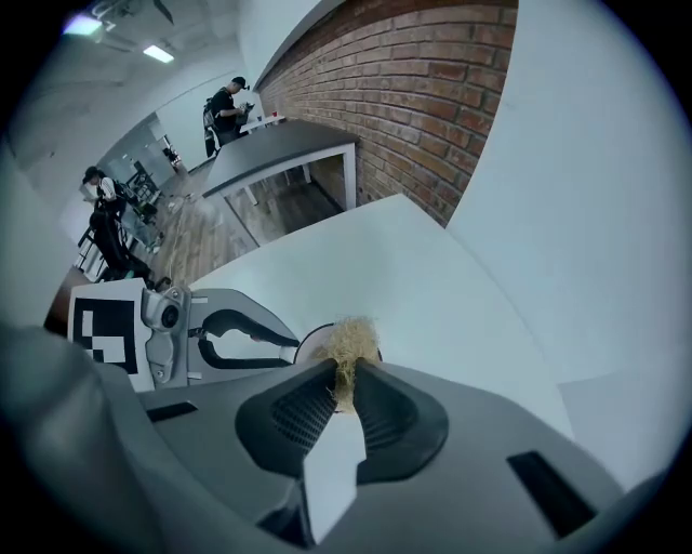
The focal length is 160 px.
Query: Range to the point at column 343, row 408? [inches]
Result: Roughly 4.1 inches from the viewpoint.
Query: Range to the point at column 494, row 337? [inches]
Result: Roughly 8.4 inches from the viewpoint.
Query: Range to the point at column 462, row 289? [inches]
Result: Roughly 10.1 inches from the viewpoint.
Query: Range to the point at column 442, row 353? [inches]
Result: Roughly 8.4 inches from the viewpoint.
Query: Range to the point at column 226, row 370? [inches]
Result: Roughly 4.5 inches from the viewpoint.
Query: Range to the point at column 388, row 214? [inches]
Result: Roughly 13.7 inches from the viewpoint.
